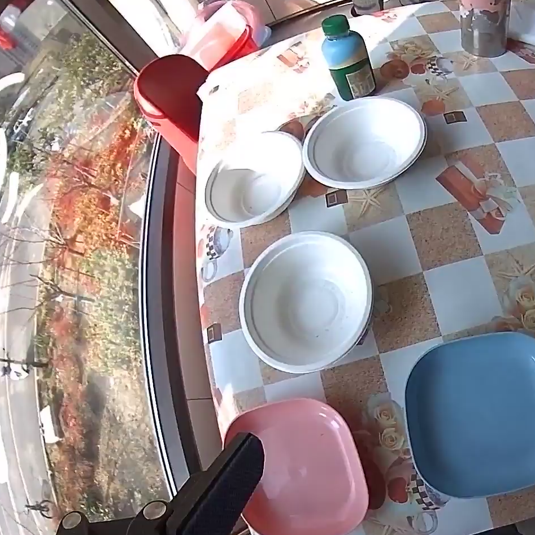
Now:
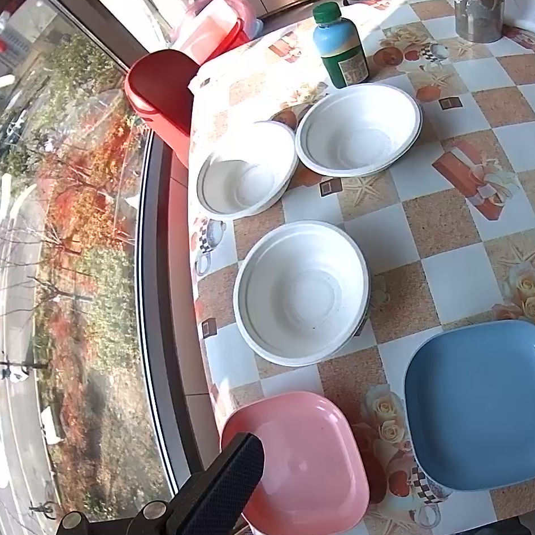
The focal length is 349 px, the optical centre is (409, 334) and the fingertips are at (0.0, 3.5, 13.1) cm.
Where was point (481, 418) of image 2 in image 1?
[480, 427]
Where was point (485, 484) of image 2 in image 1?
[482, 491]
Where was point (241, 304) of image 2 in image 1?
[246, 311]
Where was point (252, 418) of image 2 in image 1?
[254, 423]
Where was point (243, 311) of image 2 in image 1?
[248, 318]
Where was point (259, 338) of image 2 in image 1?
[264, 344]
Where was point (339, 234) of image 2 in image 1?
[343, 245]
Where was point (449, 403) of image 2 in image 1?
[448, 412]
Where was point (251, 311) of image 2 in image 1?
[256, 318]
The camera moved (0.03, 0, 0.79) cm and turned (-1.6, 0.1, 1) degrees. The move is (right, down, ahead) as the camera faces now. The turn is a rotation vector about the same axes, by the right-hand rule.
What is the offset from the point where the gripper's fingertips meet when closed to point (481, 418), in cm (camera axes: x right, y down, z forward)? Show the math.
In image 1: (480, 427)
Lens distortion: small
Corrected for the turn = (480, 427) rotated by (1.6, -0.1, -1) degrees = (480, 415)
Parallax in y = 415 − 418 = -3 px, too small to triangulate
Estimated depth ≈ 29.0 cm
Right of the camera ≈ 6.2 cm
Down from the camera ≈ 7.2 cm
Offset = (right, down, depth) − fingertips = (6.2, 7.2, 29.0) − (0.0, 3.5, 13.1) = (6.2, 3.7, 15.9) cm
Between the fingers? no
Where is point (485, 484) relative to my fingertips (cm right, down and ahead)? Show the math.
In image 1: (482, 491)
Lens distortion: too large to triangulate
Estimated depth ≈ 27.4 cm
Right of the camera ≈ 6.5 cm
Down from the camera ≈ 12.8 cm
Offset = (right, down, depth) − fingertips = (6.5, 12.8, 27.4) − (0.0, 3.5, 13.1) = (6.5, 9.3, 14.3) cm
Between the fingers? no
